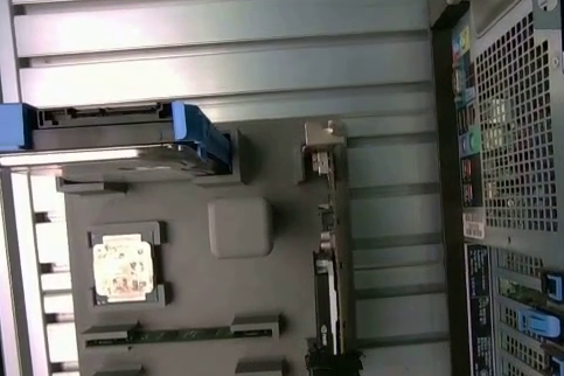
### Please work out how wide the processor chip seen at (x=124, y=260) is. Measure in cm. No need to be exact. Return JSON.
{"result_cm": 4}

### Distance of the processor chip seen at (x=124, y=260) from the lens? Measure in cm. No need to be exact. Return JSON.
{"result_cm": 34}

